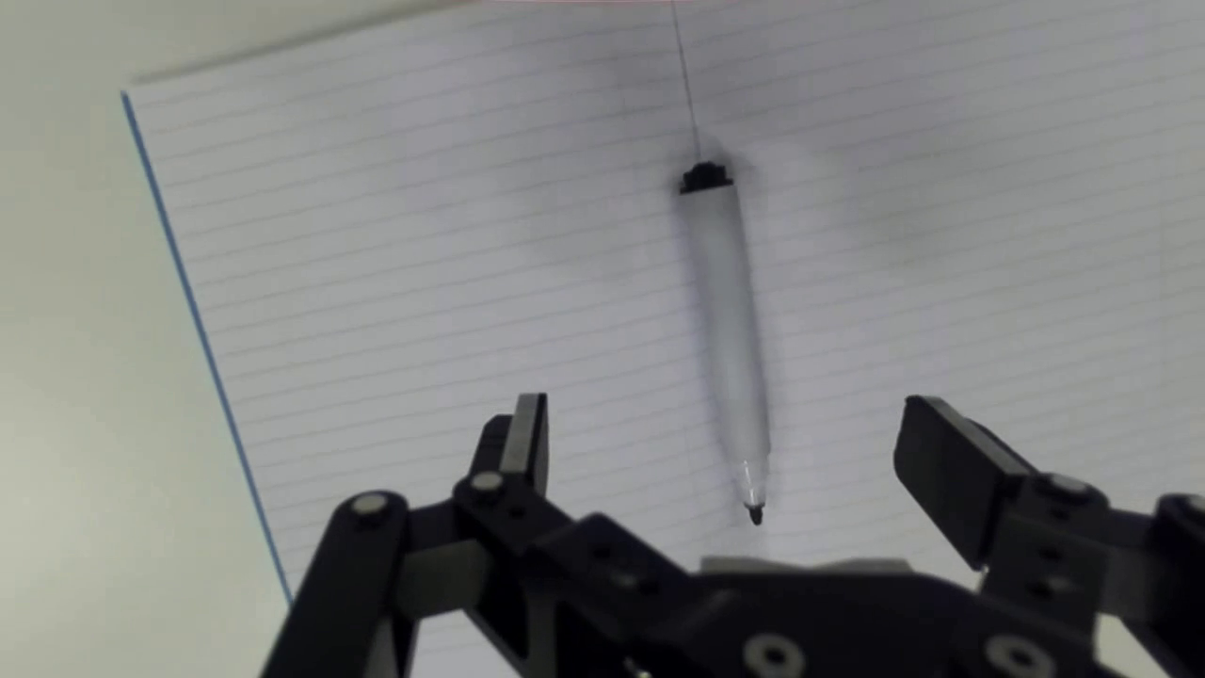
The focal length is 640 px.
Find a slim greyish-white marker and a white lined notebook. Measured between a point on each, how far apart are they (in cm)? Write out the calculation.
Slim greyish-white marker: pixel (709, 205), depth ≈ 20.8 cm
White lined notebook: pixel (416, 170), depth ≈ 20.8 cm
Offset in the image plane ≈ 9.5 cm
Depth offset = 20.8 - 20.8 = 0.0 cm
Total distance = √(offset in the image plane² + depth offset²) = √(9.5² + 0.0²) = 9.5 cm
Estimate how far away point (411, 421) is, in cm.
22.3
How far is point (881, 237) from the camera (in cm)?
21.6
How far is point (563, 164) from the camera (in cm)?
20.8
